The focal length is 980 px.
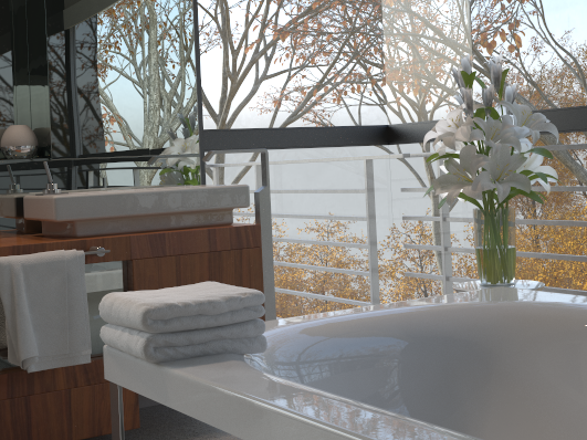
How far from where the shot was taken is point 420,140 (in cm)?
433

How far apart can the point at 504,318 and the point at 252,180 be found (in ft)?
13.1

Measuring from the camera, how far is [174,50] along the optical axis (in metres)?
3.92

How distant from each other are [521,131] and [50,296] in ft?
5.26

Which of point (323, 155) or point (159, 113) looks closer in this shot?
point (159, 113)

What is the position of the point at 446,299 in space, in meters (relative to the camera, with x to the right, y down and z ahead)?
(0.45, 0.23, 2.91)

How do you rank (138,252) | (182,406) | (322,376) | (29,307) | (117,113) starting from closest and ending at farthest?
(182,406) < (322,376) < (29,307) < (138,252) < (117,113)

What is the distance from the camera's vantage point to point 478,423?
8.66 feet

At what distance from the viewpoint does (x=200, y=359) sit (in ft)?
7.15

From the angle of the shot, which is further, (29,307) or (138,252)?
(138,252)

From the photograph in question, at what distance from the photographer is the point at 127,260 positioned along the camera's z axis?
11.1ft

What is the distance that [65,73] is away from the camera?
3.67m

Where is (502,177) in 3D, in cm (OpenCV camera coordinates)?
(69, -14, 324)

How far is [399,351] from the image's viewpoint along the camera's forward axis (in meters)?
2.66

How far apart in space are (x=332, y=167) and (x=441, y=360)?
440cm

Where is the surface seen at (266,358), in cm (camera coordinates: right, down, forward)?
(-6, 33, 237)

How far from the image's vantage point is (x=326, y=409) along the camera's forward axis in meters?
1.69

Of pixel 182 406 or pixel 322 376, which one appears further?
pixel 322 376

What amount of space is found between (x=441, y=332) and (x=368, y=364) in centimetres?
25

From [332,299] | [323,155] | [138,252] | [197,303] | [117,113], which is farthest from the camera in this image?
[332,299]

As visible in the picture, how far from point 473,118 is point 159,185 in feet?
4.41

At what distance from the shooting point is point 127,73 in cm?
380

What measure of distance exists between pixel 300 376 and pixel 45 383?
113cm
